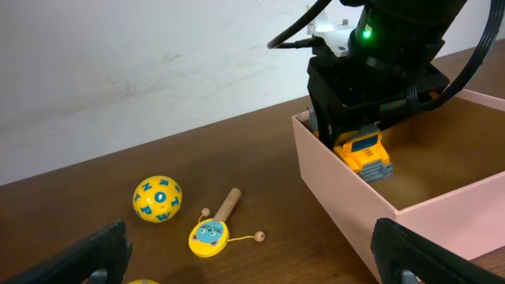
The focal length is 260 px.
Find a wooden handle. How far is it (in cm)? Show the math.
Location: (230, 201)
Endpoints: (218, 221), (238, 188)
Size in pixels = sqrt((238 - 218)^2 + (221 - 188)^2) = 39 px
Physical size ≈ 5.4 cm
Depth = focal length * physical size / size in pixels = 260 * 5.4 / 39 = 36.0 cm
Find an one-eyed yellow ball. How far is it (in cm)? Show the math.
Location: (158, 192)
Endpoints: (132, 199), (181, 199)
Size in pixels = 181 - 132 = 49 px
Physical size ≈ 6.2 cm
Depth = focal length * physical size / size in pixels = 260 * 6.2 / 49 = 32.9 cm
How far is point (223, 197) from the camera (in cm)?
38.2
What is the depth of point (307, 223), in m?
0.31
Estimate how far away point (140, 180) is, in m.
0.47
